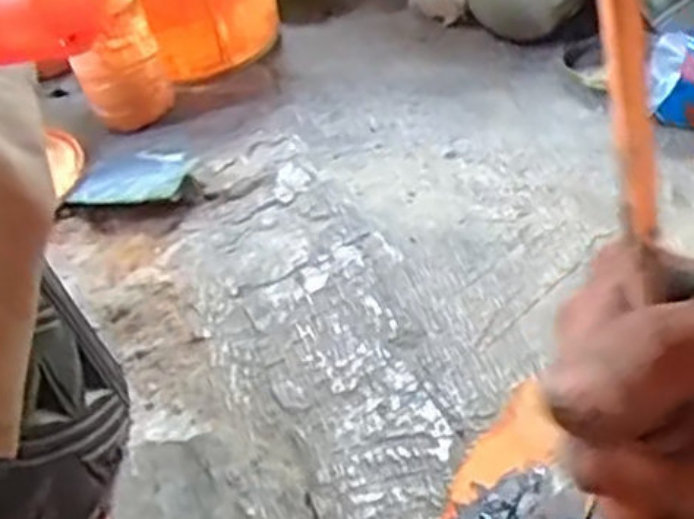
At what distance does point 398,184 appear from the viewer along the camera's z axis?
2.687ft

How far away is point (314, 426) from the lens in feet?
2.058

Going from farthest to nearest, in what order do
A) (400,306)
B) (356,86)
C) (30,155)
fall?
1. (356,86)
2. (400,306)
3. (30,155)

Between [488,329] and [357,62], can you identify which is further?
[357,62]

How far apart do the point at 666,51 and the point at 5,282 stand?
0.802m

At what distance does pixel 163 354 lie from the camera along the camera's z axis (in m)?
0.714

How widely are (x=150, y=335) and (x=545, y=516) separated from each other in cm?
34.5

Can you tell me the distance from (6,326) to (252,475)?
242 millimetres

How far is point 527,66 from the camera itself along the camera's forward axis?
3.401 feet

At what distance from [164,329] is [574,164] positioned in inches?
15.90

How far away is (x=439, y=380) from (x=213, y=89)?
46.8cm

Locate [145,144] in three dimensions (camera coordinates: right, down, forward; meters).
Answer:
(-0.197, -0.113, 0.906)

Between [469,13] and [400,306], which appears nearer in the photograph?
[400,306]

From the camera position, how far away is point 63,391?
1.906ft

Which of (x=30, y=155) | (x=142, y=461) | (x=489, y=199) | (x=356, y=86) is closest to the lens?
(x=30, y=155)

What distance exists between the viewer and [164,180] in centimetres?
83.0

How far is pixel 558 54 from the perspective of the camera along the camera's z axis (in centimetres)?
105.5

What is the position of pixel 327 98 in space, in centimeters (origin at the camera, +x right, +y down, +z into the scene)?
(-2.0, -16.4, 93.1)

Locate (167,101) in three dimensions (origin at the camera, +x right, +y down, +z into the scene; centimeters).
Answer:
(-18.2, -16.1, 93.7)

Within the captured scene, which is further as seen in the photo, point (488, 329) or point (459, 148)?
point (459, 148)

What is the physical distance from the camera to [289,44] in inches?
40.88

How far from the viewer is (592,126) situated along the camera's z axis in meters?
0.911

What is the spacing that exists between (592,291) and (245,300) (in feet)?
1.633
